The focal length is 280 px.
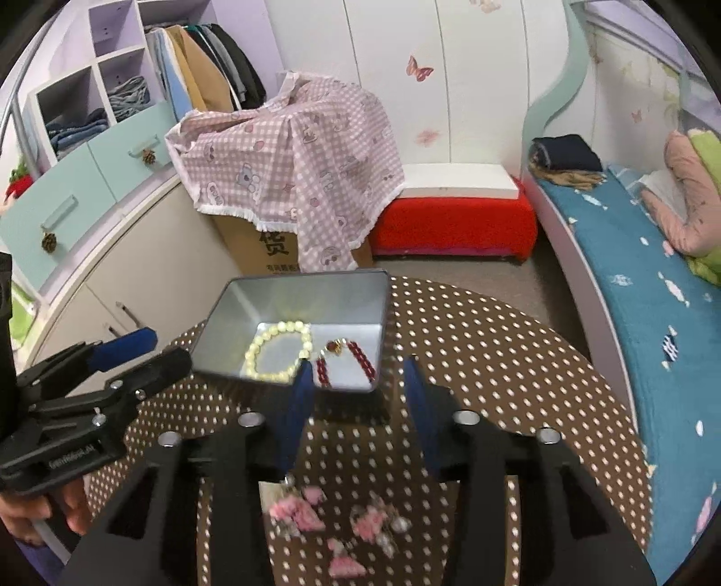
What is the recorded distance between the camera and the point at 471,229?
3.685 ft

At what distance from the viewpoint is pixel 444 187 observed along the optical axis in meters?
1.06

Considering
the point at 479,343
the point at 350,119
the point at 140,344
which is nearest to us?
the point at 140,344

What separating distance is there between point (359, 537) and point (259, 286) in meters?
0.22

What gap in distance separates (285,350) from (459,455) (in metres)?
0.21

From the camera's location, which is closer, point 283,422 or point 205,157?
point 283,422

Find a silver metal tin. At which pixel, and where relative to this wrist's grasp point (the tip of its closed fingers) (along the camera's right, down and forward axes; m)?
(289, 298), offset (-0.060, -0.039, 0.113)

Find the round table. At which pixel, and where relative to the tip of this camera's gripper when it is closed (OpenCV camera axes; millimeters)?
(496,361), offset (114, 13, 75)

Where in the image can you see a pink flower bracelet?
(334, 528)

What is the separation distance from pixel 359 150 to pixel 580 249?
81.4cm

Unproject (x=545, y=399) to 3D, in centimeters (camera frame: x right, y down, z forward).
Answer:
(14.8, 7.7, 17.1)

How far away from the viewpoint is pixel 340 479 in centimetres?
16.8

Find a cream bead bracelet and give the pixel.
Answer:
[278,350]

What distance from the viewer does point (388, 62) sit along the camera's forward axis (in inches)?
36.17

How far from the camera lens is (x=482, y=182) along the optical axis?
1042 mm

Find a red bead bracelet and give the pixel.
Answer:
(347, 361)

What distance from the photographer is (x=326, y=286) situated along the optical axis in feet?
0.73

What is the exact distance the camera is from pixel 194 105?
69.7 cm

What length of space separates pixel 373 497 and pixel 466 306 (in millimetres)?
183

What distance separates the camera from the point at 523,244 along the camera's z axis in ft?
3.63

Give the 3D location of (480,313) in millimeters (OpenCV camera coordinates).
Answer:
(115, 12, 239)

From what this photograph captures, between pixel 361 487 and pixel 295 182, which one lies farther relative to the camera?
pixel 295 182
